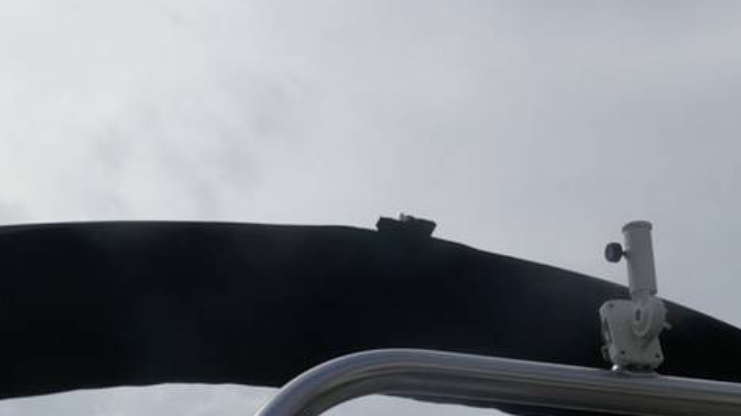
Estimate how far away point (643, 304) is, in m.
1.216
